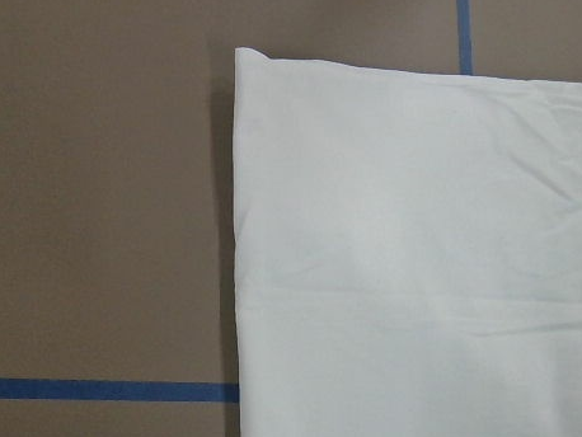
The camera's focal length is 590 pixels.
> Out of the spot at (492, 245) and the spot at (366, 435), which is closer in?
the spot at (366, 435)
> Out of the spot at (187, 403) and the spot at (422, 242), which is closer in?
the spot at (187, 403)
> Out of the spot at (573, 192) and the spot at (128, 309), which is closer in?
the spot at (128, 309)
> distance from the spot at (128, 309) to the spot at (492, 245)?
about 0.232 m
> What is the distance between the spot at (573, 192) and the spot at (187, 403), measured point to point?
about 0.297 m
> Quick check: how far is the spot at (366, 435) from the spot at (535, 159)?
about 0.222 m
